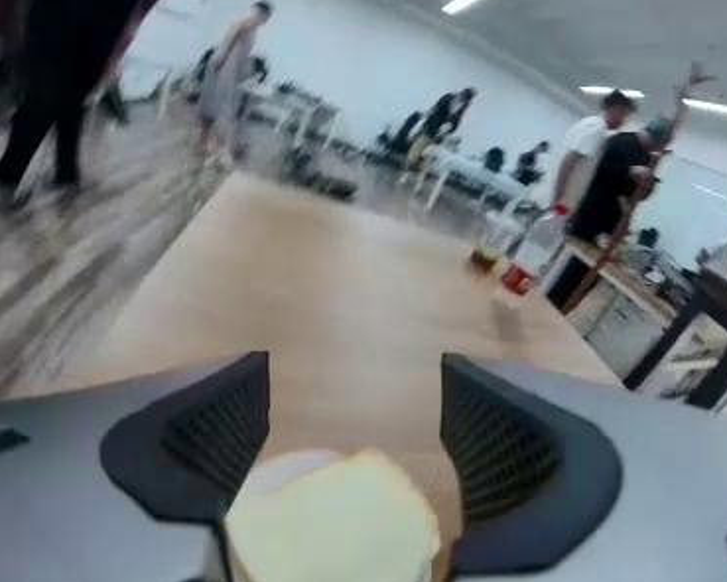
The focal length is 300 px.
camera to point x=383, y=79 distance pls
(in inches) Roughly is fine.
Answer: 191 inches.
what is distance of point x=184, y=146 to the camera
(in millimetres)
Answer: 2730 millimetres.
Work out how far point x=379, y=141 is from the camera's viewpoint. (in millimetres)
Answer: 5519 millimetres.
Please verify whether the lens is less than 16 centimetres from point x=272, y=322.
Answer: No.
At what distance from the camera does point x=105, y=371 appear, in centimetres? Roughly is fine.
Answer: 25 centimetres.
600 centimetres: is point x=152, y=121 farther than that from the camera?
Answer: No.
